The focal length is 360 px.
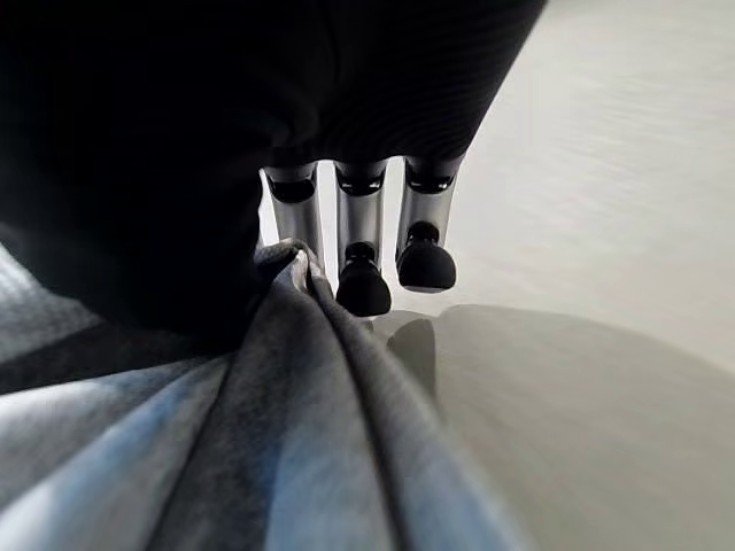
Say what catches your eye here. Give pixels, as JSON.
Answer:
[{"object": "gathered cloth", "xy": [287, 424]}]

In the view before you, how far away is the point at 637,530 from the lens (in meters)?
0.114

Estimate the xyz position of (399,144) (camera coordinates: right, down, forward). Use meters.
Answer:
(0.012, -0.036, 0.087)

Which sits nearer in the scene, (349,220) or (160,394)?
(160,394)

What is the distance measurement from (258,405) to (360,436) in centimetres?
2.1

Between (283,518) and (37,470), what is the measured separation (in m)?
0.045

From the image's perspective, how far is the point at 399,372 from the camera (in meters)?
0.088

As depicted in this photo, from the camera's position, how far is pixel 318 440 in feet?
0.233

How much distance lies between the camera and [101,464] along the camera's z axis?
6.3 centimetres

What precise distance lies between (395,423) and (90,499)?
5.6 cm

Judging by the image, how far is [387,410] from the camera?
0.079 m

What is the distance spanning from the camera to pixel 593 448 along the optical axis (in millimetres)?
132

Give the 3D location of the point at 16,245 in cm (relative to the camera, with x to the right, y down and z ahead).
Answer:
(-5.7, -0.8, 6.1)

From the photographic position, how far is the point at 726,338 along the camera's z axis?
5.18 inches

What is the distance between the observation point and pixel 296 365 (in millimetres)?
83

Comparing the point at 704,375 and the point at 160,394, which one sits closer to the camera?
the point at 160,394
